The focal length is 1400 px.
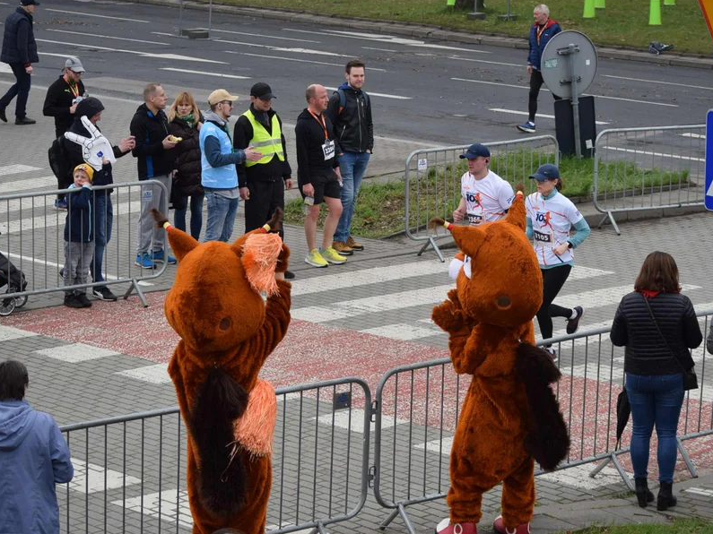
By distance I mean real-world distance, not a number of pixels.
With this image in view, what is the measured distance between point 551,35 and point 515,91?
167 inches

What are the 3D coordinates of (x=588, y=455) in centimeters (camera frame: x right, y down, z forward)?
(157, 128, 947)

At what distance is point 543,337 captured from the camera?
12.3 m

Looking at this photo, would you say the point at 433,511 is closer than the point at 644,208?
Yes

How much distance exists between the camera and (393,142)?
2092 centimetres

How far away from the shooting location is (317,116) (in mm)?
14395

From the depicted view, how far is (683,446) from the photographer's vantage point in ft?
33.0

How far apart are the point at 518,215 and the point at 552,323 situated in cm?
454

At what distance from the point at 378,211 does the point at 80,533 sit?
9.33 meters

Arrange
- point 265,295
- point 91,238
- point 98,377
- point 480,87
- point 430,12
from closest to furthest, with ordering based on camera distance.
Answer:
point 265,295 → point 98,377 → point 91,238 → point 480,87 → point 430,12

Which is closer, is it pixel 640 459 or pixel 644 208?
pixel 640 459

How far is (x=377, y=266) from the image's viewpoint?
15100mm

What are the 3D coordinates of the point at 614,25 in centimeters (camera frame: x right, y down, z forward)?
(643, -602, 3476)

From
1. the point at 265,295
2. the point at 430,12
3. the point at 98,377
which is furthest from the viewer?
the point at 430,12

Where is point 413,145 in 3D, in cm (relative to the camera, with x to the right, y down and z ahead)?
(83, -179, 2060)

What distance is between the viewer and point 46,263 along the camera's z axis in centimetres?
1401

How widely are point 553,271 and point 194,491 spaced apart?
574cm

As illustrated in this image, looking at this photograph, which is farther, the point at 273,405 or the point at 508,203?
the point at 508,203

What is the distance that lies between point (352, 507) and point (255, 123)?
239 inches

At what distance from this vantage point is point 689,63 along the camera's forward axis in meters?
30.4

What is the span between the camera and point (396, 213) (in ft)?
55.2

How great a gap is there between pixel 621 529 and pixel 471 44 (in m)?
26.7

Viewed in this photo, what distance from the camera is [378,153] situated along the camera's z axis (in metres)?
20.1
